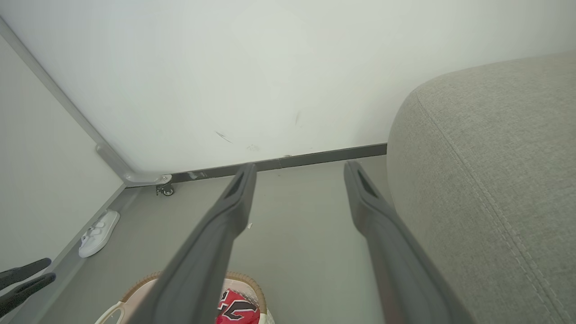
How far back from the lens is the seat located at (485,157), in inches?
about 8.2 in
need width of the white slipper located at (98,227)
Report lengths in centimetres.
about 7.4 cm
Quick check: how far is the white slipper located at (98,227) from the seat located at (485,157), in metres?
about 1.017 m
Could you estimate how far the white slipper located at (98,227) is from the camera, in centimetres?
about 74.1 cm
